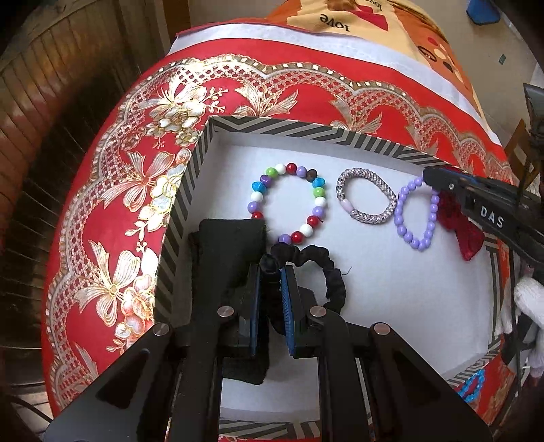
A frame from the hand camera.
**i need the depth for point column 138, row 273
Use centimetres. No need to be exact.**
approx. 14 cm

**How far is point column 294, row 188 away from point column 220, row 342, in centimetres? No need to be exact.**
approx. 13 cm

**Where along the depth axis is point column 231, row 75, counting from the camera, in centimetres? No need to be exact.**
approx. 20 cm

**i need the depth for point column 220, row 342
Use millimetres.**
approx. 66 mm

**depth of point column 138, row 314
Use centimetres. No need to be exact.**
approx. 13 cm

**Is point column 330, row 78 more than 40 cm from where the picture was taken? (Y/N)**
N

